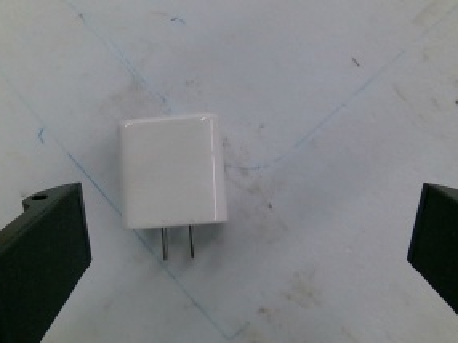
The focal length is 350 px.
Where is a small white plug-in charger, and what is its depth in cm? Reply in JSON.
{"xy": [173, 170], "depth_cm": 15.0}
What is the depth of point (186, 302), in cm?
17.3
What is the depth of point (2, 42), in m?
0.186
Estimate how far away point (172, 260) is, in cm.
17.5
